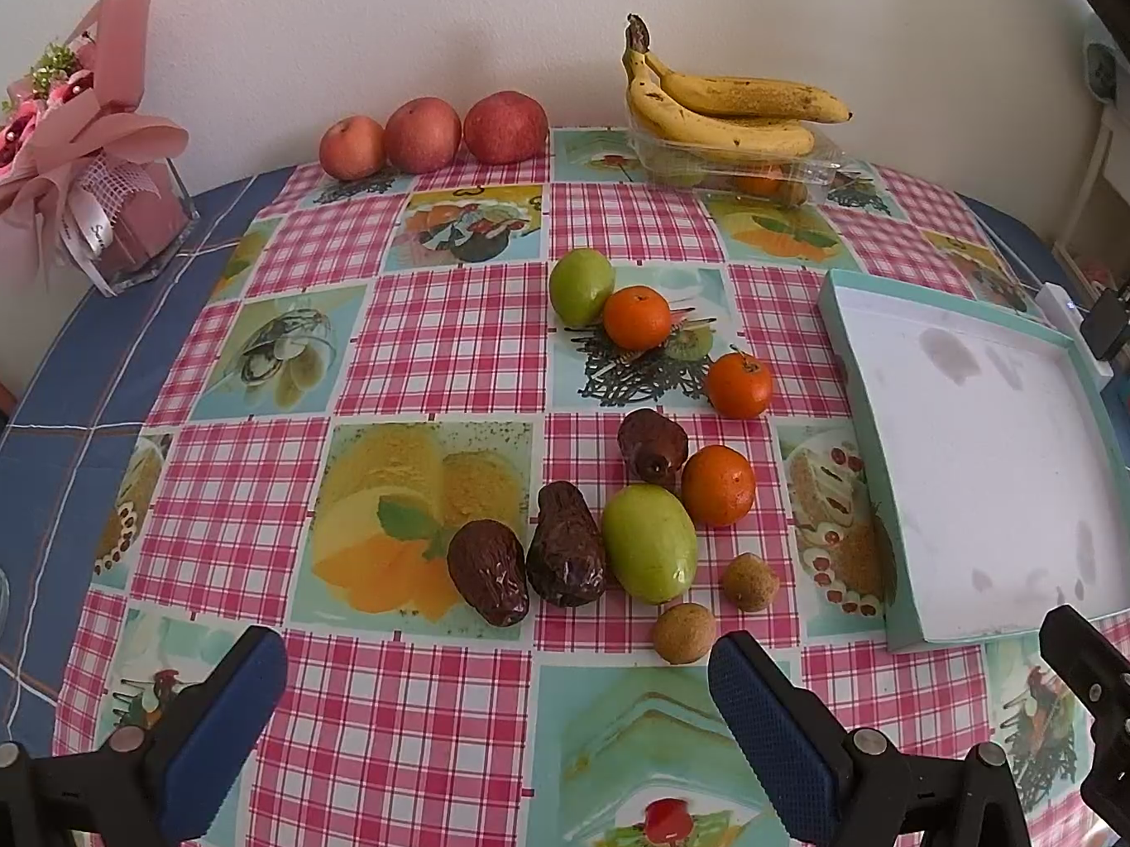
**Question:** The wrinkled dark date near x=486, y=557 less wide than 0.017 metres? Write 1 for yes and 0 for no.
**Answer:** 0

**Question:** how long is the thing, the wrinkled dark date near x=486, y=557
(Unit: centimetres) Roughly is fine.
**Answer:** Estimated 4 centimetres.

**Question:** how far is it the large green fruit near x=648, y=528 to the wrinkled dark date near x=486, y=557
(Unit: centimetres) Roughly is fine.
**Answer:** 6 centimetres or so.

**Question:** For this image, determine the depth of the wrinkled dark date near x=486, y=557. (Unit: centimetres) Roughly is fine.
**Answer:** 20 centimetres.

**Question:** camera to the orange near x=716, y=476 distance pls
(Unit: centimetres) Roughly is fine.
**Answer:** 20 centimetres or so.

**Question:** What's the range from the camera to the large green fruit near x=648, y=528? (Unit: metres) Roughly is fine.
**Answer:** Looks like 0.19 metres.

